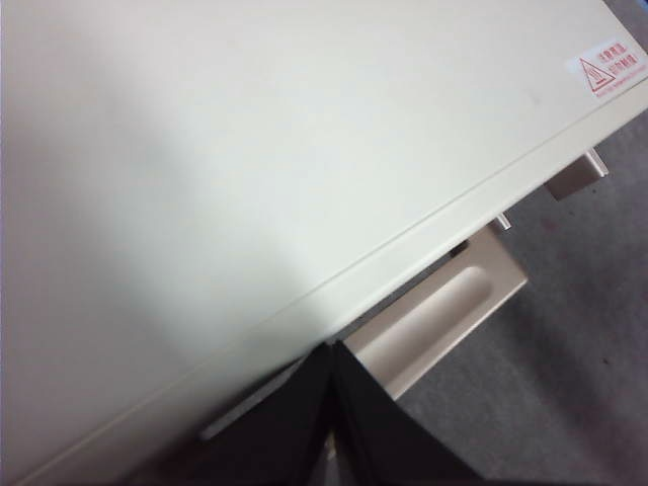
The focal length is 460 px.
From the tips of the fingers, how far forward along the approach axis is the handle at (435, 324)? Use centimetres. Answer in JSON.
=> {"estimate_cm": 2.2}
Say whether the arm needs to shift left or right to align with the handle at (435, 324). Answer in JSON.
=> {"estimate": "right"}
